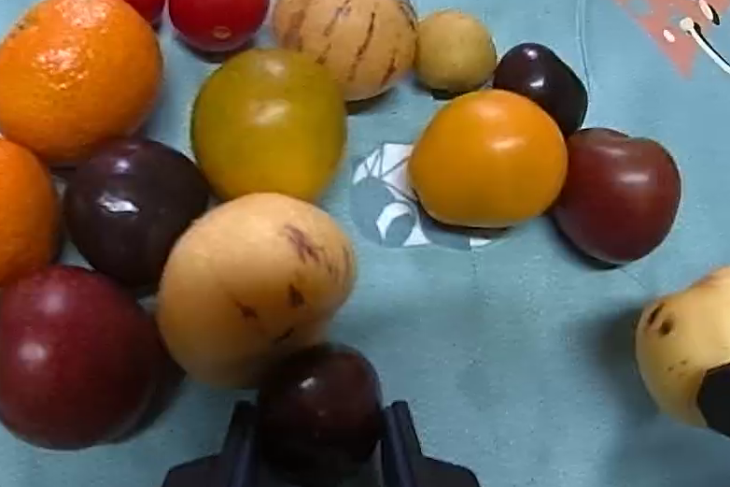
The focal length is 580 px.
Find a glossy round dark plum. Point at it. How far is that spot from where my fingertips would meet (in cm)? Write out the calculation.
Where the fingertips would meet: at (317, 420), depth ≈ 13.1 cm
Glossy round dark plum: at (320, 401), depth ≈ 10.9 cm
Forward = object depth - fingertip depth = 10.9 - 13.1 = -2.2 cm
Right of the fingertips ≈ 0.1 cm
Down from the fingertips ≈ -1.0 cm
Total distance = √(forward² + right² + down²) = √((-2.2)² + 0.1² + (-1.0)²) = 2.4 cm
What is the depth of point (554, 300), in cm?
15.7
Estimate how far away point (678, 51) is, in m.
0.206
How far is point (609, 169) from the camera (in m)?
0.139
